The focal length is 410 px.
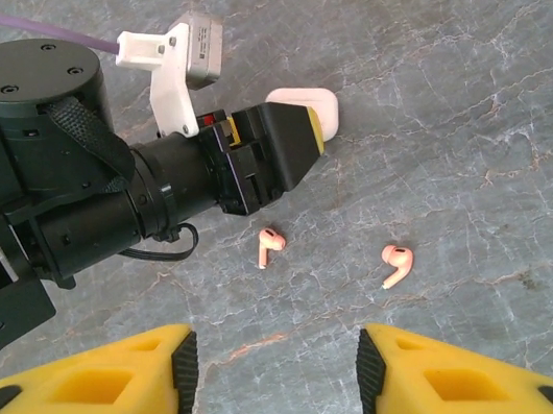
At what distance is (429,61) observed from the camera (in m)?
0.314

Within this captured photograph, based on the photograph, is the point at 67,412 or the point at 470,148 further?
the point at 470,148

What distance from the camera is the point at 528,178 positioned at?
27.2cm

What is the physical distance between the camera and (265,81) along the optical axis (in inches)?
14.72

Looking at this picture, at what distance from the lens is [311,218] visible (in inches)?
13.07

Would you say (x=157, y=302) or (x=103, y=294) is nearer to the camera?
(x=157, y=302)

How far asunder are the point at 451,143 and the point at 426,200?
46 millimetres

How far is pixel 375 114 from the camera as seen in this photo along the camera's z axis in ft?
1.066

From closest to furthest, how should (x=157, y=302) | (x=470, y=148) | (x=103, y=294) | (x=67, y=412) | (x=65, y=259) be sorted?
1. (x=67, y=412)
2. (x=65, y=259)
3. (x=470, y=148)
4. (x=157, y=302)
5. (x=103, y=294)

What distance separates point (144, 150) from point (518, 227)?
245 mm

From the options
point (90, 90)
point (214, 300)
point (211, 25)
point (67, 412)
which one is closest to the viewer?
point (67, 412)

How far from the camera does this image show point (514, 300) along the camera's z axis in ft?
0.867

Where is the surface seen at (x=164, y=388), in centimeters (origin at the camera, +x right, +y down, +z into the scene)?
(-2.0, 3.2, 7.3)

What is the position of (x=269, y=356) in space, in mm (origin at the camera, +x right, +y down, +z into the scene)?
(-5, 117, 326)

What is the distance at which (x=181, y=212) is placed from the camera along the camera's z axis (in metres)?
0.251

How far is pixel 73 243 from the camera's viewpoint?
20.5cm

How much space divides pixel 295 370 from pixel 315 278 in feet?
0.232

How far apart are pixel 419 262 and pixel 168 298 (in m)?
0.222

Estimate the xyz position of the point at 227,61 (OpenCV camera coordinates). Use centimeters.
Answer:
(-4.8, -14.5, 39.7)

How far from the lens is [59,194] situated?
189 millimetres

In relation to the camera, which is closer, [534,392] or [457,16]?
[534,392]

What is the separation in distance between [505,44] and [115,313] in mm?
408

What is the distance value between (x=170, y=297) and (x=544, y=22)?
1.217 feet
